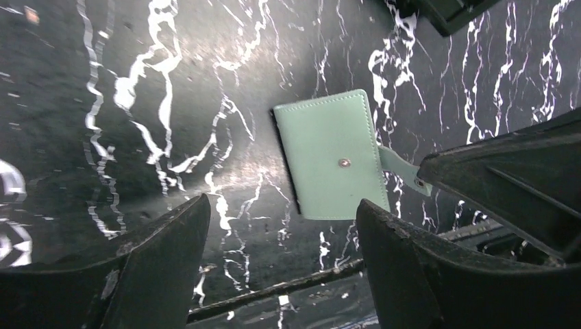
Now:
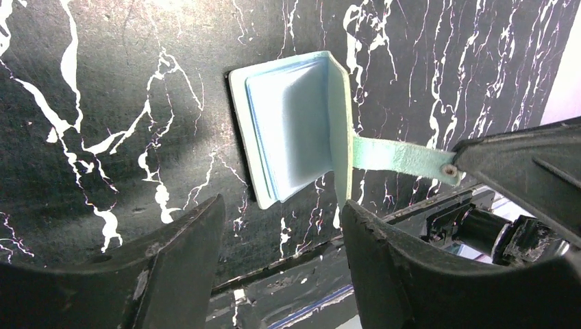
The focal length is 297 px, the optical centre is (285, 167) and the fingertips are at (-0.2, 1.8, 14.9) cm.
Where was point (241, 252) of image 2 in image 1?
[285, 260]
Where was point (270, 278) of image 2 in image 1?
[312, 289]
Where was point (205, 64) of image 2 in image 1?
[255, 105]
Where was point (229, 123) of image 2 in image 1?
[274, 149]
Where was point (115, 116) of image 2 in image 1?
[191, 145]
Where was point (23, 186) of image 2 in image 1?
[132, 194]
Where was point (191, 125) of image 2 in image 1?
[245, 151]
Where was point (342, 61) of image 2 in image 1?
[370, 96]
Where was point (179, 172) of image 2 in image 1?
[235, 188]
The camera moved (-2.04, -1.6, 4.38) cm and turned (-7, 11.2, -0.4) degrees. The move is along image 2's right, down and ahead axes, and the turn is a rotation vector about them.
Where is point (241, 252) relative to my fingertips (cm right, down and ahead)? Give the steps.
In image 1: (285, 260)
Lens distortion: small
Corrected for the turn = (285, 260) rotated by (7, -11.2, 0.4) degrees = (226, 223)
Disparity in y = 223 - 252 = -29 px
Pixels from centre = 223 - 167 = 56 px
Depth = (focal length · move down - pixels from centre · move ahead) / disparity = (297 · (-1.6) - 56 · 4.38) / (-29) = (-475.2 - 245.28) / (-29) = -720.48 / (-29) = 24.8 cm
Right of the camera = (x - centre x) · depth / focal length = (241 - 285) · 24.8 / 297 = -3.7 cm
Down from the camera = (y - centre y) · depth / focal length = (252 - 167) · 24.8 / 297 = 7.1 cm
Offset = (right, down, depth) - fingertips = (-3.7, 7.1, 24.8) - (-0.2, 1.8, 14.9) = (-3.5, 5.3, 9.9) cm
Between the fingers? no
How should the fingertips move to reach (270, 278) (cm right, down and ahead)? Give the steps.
In image 1: (312, 289)
Lens distortion: small
Corrected for the turn = (312, 289) rotated by (7, -11.2, 0.4) degrees = (253, 248)
Disparity in y = 248 - 278 = -30 px
Pixels from centre = 248 - 167 = 81 px
Depth = (focal length · move down - pixels from centre · move ahead) / disparity = (297 · (-1.6) - 81 · 4.38) / (-30) = (-475.2 - 354.78) / (-30) = -829.98 / (-30) = 27.7 cm
Right of the camera = (x - centre x) · depth / focal length = (270 - 285) · 27.7 / 297 = -1.4 cm
Down from the camera = (y - centre y) · depth / focal length = (278 - 167) · 27.7 / 297 = 10.4 cm
Offset = (right, down, depth) - fingertips = (-1.4, 10.4, 27.7) - (-0.2, 1.8, 14.9) = (-1.2, 8.6, 12.8) cm
Between the fingers? no
